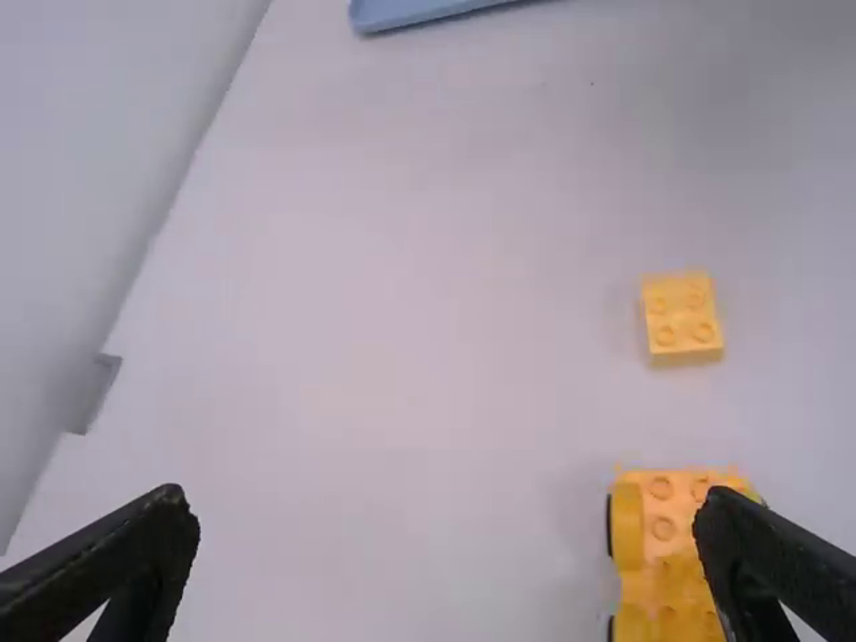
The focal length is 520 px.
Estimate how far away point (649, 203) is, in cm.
30.1
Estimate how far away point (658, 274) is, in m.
0.281
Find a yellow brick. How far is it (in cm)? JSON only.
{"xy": [678, 306], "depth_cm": 24.9}
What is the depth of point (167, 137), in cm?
50.1
